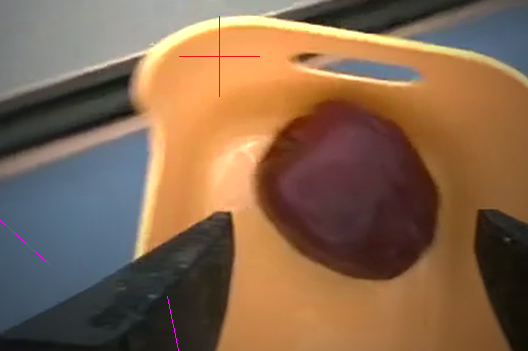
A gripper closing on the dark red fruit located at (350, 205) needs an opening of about 60 millimetres.
